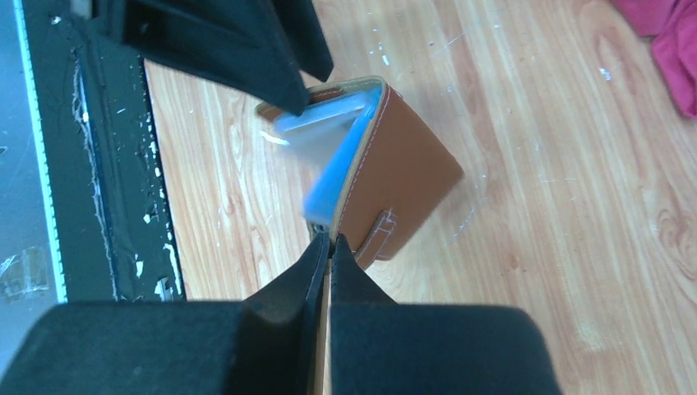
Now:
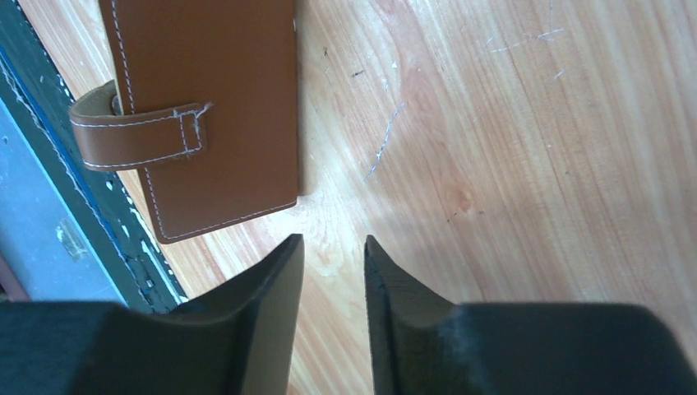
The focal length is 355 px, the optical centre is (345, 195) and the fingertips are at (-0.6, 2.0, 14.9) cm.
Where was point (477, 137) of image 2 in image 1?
[527, 224]
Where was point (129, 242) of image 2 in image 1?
[138, 280]
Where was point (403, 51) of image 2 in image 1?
[491, 169]
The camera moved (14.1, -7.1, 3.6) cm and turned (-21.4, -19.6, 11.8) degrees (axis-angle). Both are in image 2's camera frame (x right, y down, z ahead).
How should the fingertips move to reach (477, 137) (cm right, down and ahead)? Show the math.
Same point in image 1: (527, 224)
Lens distortion: small
With the camera's turn undone = (527, 224) rotated by (21.4, 19.6, -11.8) degrees = (733, 5)
Shift in x = 733 - 477 = 256 px
Pixels from centre = 733 - 345 = 388 px
Depth = (focal length × move right - pixels from centre × move ahead) / shift = (355 × 14.1 - 388 × 3.6) / 256 = (5005.5 - 1396.8) / 256 = 3608.7 / 256 = 14.1 cm
Right of the camera = (x - centre x) × depth / focal length = (477 - 345) × 14.1 / 355 = 5.2 cm
Down from the camera = (y - centre y) × depth / focal length = (137 - 195) × 14.1 / 355 = -2.3 cm
Offset = (right, down, depth) - fingertips = (5.2, -2.3, 14.1) - (-0.6, 2.0, 14.9) = (5.8, -4.3, -0.8) cm
Would the fingertips close on that exact spot? no
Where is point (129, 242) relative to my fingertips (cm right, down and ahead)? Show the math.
Same point in image 1: (138, 280)
Lens distortion: small
With the camera's turn undone = (138, 280) rotated by (21.4, 19.6, -11.8) degrees = (288, 166)
Shift in x = 288 - 129 = 159 px
Pixels from centre = 288 - 345 = -57 px
Depth = (focal length × move right - pixels from centre × move ahead) / shift = (355 × 14.1 - (-57) × 3.6) / 159 = (5005.5 - (-205.2)) / 159 = 5210.7 / 159 = 32.8 cm
Right of the camera ≈ -20.2 cm
Down from the camera ≈ 4.4 cm
Offset = (right, down, depth) - fingertips = (-20.2, 4.4, 32.8) - (-0.6, 2.0, 14.9) = (-19.6, 2.4, 17.9) cm
Would the fingertips close on that exact spot? no
